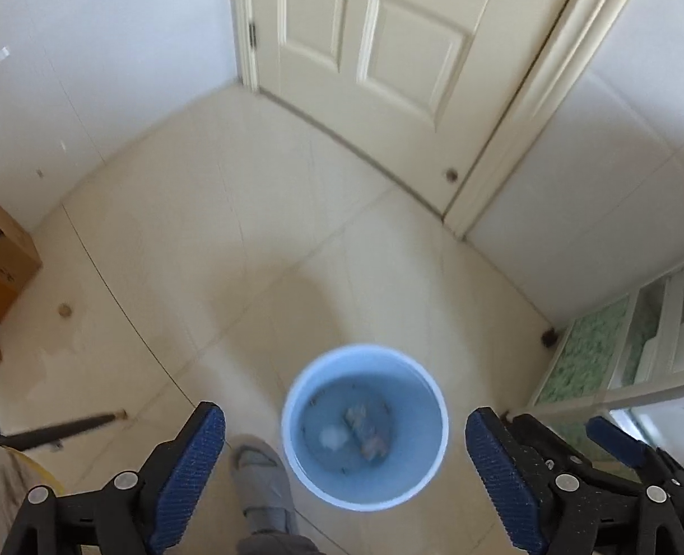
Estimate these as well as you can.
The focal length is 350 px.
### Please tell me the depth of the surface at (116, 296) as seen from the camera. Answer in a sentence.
The depth of the surface at (116, 296) is 77.3 centimeters.

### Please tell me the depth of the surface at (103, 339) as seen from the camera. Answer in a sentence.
The depth of the surface at (103, 339) is 72.7 centimeters.

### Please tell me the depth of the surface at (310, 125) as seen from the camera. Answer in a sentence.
The depth of the surface at (310, 125) is 104.7 centimeters.

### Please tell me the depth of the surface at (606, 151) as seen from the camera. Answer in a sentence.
The depth of the surface at (606, 151) is 48.3 centimeters.

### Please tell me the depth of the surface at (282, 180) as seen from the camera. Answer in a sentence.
The depth of the surface at (282, 180) is 95.2 centimeters.

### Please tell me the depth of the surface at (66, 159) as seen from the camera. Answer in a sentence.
The depth of the surface at (66, 159) is 77.7 centimeters.

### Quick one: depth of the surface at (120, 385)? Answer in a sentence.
In this image, the depth of the surface at (120, 385) is roughly 69.2 centimeters.

